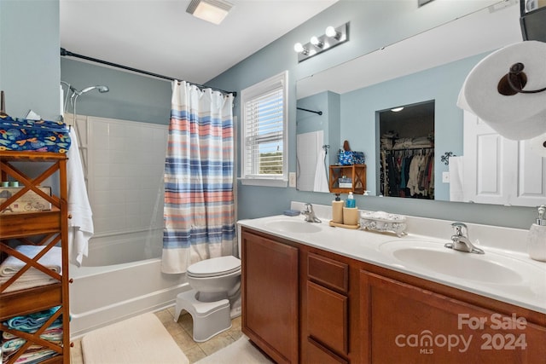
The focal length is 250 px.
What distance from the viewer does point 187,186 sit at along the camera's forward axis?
90.7 inches

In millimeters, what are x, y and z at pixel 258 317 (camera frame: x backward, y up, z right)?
(-1627, -891, -98)

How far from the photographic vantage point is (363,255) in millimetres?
1058

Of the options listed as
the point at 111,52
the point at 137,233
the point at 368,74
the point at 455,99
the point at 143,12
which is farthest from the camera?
the point at 137,233

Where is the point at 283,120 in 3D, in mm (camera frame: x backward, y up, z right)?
(-2166, 537, 93)

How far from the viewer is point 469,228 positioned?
120 centimetres

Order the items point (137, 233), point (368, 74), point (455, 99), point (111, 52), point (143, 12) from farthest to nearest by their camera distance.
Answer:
1. point (137, 233)
2. point (111, 52)
3. point (143, 12)
4. point (368, 74)
5. point (455, 99)

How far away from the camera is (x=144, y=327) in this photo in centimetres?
198

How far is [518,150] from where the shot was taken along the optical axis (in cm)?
108

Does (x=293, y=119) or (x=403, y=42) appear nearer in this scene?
(x=403, y=42)

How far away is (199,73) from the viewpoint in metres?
2.96

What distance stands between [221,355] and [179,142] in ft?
5.61

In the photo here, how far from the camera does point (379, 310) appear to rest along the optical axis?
0.98m

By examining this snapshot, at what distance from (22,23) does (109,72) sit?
1429 millimetres

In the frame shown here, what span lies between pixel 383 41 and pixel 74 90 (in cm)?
275

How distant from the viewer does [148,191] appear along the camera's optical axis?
3057mm

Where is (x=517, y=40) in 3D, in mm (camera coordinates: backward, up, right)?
(-1070, 612, 1056)

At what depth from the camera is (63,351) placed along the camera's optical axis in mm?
1274

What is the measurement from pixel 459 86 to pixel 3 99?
235 centimetres

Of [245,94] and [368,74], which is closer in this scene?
[368,74]

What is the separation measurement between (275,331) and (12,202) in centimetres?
151

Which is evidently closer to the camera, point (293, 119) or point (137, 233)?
point (293, 119)

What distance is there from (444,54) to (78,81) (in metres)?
3.25
